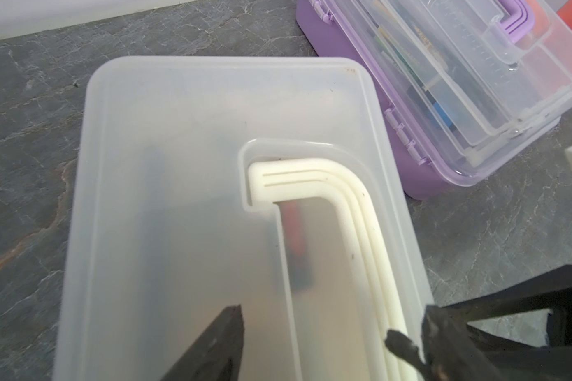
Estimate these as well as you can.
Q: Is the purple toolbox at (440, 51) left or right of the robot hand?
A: right
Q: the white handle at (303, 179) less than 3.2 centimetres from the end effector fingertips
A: no
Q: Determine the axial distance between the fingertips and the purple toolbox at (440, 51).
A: ~155 millimetres
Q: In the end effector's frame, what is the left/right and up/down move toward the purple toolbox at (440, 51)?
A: right: 85 millimetres, up: 67 millimetres
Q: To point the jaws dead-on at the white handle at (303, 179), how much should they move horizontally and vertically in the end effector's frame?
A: left: 10 millimetres, up: 26 millimetres
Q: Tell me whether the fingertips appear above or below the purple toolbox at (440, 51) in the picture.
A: below
